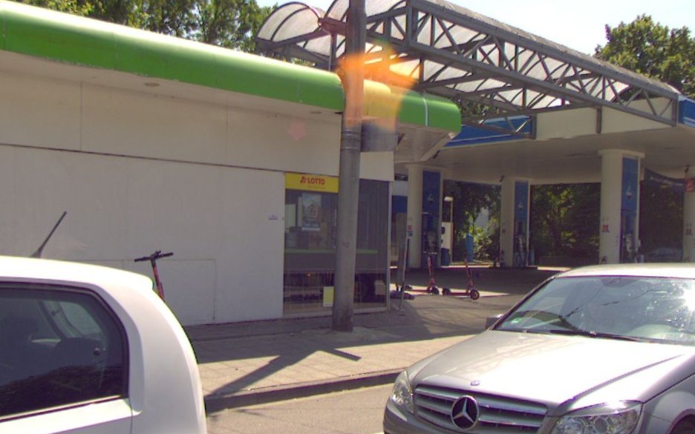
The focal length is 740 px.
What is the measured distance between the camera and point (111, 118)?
9966mm

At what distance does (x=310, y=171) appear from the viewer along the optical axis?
12.6 metres

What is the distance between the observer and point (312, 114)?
12514 mm

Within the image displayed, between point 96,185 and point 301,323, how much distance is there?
13.1 feet

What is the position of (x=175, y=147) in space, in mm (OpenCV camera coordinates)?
(-2550, -993, 10714)

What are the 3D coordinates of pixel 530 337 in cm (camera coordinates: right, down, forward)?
(119, 77, 501)

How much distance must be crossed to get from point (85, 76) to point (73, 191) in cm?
148

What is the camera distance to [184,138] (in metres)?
10.8

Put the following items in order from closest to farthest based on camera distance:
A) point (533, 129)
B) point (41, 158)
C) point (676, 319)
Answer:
point (676, 319) → point (41, 158) → point (533, 129)

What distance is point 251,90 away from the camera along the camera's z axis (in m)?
10.3

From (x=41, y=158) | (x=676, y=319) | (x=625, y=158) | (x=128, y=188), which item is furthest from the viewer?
(x=625, y=158)

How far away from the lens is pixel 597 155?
3078 centimetres

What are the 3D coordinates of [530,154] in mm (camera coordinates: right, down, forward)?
(7189, -2369, 30613)

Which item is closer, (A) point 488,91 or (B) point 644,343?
(B) point 644,343

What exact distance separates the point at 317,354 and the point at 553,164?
27030 millimetres

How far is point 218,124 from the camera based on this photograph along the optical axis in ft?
37.1

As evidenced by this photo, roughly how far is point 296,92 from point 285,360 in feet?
13.0

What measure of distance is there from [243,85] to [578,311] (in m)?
5.69

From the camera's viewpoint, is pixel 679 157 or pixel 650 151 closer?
pixel 650 151

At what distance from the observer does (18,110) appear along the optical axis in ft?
29.6

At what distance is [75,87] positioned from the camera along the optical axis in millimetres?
9609

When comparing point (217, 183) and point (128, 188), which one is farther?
point (217, 183)

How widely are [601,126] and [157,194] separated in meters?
17.1
